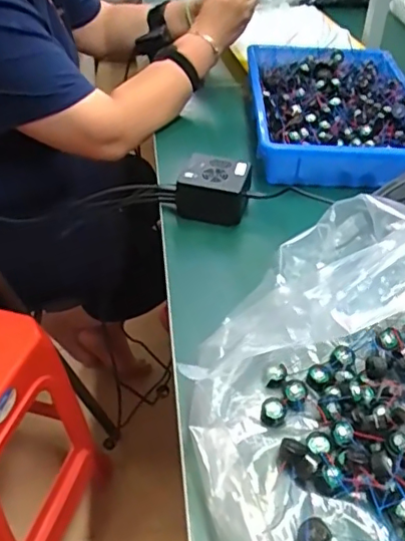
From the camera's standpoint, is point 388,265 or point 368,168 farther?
point 368,168

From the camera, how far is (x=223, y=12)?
862mm

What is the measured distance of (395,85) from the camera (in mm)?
843

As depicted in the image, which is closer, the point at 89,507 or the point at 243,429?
the point at 243,429

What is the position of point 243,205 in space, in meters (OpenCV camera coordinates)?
(0.050, -0.080, 0.684)

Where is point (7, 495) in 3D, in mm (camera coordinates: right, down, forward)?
(-386, 446, 1120)

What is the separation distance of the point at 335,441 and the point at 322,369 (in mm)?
71

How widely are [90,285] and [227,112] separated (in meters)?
0.39

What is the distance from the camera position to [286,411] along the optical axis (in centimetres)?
45.5

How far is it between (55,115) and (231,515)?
63.7 cm

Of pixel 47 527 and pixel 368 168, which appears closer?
pixel 368 168

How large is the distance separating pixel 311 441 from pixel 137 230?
1.566 feet

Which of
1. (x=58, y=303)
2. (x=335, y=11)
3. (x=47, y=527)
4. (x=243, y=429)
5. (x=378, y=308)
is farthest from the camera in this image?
(x=335, y=11)

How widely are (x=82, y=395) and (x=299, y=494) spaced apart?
33.37 inches

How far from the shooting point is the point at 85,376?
1.55 metres

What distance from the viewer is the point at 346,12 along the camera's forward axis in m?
1.48

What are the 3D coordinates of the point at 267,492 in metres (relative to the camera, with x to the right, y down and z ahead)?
(0.047, 0.162, 0.405)

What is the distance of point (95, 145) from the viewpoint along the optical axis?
2.946 feet

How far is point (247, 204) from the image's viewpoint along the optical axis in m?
0.69

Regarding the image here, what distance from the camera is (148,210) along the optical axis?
2.537 ft

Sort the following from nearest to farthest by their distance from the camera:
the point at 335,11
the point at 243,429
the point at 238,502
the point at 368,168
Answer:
the point at 238,502
the point at 243,429
the point at 368,168
the point at 335,11

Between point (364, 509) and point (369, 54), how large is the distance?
79.3 centimetres

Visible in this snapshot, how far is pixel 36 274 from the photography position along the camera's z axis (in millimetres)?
950
